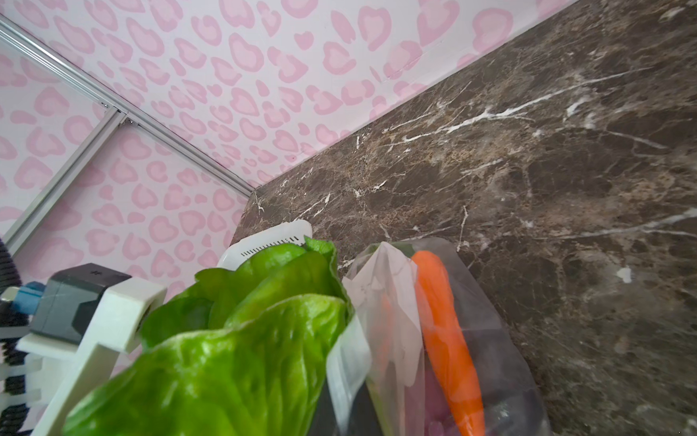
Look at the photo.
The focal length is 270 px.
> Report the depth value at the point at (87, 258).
61.5 cm
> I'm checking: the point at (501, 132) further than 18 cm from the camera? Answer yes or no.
yes
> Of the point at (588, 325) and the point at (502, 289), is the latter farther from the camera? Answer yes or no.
yes
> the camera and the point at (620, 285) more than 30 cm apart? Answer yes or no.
no
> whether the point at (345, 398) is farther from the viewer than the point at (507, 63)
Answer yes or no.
no
